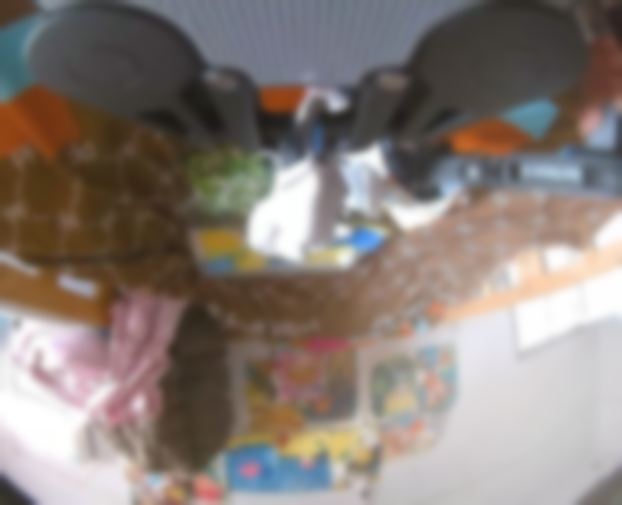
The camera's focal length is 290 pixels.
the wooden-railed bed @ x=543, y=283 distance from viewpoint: 599 millimeters
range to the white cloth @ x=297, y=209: 149 millimeters
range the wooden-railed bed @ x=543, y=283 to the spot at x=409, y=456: 1170 millimeters
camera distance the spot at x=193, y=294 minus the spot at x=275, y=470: -375 millimeters
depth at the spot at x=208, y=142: 86 millimeters
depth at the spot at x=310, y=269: 723 millimeters
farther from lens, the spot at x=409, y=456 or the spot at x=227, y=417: The spot at x=409, y=456
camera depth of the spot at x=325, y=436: 1157 millimeters
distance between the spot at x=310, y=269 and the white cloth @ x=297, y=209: 582 millimeters
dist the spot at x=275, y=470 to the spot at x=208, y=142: 1551 millimeters
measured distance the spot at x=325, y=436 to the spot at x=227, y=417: 534 millimeters
